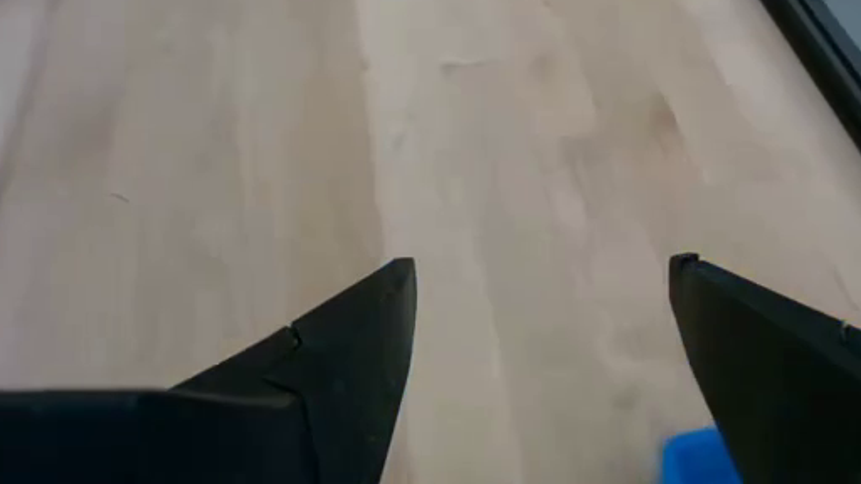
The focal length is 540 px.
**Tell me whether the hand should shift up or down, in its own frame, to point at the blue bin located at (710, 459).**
Down

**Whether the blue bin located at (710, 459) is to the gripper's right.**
Yep

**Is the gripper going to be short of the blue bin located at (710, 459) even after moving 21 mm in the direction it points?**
Yep

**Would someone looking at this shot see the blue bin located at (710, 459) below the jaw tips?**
Yep

